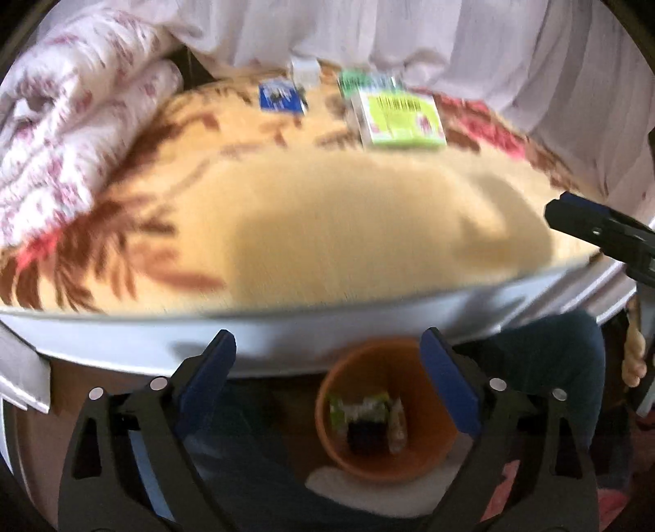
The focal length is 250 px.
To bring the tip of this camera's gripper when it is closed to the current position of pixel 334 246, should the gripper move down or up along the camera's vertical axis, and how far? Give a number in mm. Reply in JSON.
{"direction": "up", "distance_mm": 49}

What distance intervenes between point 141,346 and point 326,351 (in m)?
0.328

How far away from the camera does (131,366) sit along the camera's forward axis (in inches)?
15.93

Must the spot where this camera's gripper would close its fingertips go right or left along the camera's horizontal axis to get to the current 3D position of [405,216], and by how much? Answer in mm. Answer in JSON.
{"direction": "right", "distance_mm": 66}

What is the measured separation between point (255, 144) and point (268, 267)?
21.3cm

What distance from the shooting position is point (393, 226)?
20.0 centimetres

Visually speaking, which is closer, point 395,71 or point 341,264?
point 341,264

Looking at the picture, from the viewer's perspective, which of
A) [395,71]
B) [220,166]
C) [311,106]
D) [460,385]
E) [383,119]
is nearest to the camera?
[460,385]

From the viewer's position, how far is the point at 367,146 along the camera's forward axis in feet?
1.002

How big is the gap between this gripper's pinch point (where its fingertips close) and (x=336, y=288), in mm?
65

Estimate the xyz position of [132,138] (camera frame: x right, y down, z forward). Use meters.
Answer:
(-0.326, -0.212, 0.281)

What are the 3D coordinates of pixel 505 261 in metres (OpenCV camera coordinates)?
(0.183, -0.005, 0.214)

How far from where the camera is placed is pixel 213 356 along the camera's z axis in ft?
0.281

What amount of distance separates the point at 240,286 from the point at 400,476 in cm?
34.4

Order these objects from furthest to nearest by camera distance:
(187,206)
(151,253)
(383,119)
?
(383,119), (187,206), (151,253)

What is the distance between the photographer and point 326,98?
417 millimetres

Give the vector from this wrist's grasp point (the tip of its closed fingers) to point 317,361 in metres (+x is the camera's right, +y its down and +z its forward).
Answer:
(-0.023, 0.152, 0.335)

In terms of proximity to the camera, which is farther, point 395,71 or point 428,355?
point 395,71

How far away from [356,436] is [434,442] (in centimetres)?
18.8

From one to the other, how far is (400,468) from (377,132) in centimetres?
49.4

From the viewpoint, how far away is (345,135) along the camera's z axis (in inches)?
13.00

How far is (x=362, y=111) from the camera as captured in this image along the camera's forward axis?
0.923 feet

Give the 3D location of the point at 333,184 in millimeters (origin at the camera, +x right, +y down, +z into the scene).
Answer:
(4, -74, 221)

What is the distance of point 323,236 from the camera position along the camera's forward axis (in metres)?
0.188

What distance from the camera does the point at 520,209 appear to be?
0.241m

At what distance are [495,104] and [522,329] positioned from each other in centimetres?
68.1

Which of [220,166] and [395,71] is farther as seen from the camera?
[395,71]
